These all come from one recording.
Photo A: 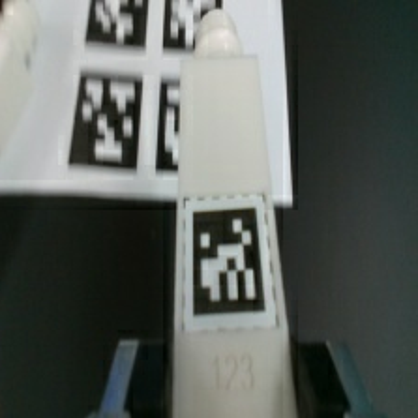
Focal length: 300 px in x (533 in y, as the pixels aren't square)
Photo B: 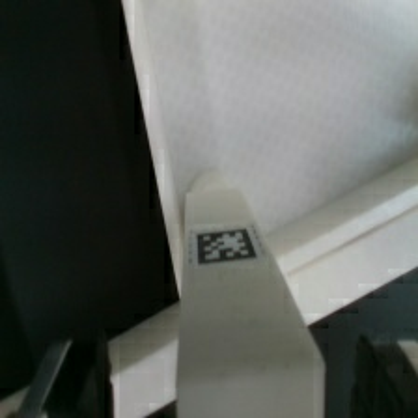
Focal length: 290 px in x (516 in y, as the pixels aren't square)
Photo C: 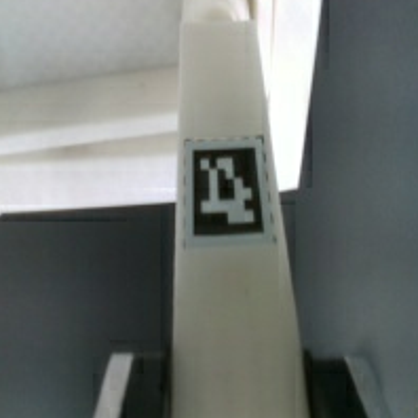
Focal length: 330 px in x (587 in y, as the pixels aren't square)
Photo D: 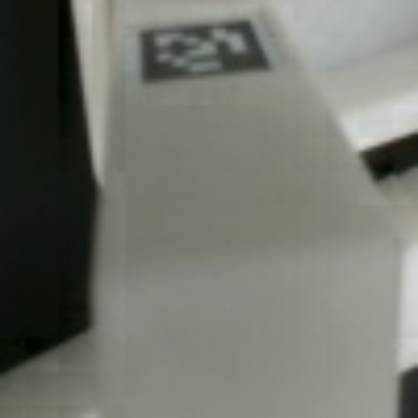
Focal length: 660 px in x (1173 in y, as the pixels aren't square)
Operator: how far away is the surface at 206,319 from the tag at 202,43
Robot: Around 5.4 centimeters.
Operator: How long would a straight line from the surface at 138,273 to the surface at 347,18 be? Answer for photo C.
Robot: Around 17.6 centimeters, point to point.
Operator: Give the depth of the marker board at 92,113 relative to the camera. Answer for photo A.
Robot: I'd say 21.6 centimeters.
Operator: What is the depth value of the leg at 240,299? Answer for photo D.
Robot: Estimated at 6.7 centimeters.
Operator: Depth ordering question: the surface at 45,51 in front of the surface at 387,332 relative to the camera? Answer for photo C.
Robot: Yes
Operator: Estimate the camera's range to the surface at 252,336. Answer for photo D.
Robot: 6.8 centimeters or so.
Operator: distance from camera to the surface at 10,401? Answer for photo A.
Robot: Around 17.4 centimeters.
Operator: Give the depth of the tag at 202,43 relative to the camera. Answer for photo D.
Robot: I'd estimate 11.6 centimeters.
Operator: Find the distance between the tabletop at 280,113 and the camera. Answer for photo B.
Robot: I'd estimate 18.1 centimeters.
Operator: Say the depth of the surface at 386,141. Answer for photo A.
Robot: That's 22.0 centimeters.
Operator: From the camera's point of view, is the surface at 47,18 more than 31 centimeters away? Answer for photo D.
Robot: No
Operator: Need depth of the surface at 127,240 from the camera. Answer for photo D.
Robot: Its depth is about 7.0 centimeters.
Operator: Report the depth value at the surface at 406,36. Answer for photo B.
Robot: That's 18.2 centimeters.
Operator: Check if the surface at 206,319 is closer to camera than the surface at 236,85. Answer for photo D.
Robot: Yes
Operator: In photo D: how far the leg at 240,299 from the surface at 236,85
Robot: It comes to 3.6 centimeters.
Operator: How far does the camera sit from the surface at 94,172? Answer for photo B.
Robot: The camera is 17.9 centimeters from the surface at 94,172.
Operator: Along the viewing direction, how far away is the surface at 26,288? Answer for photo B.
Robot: It's roughly 18.6 centimeters from the lens.
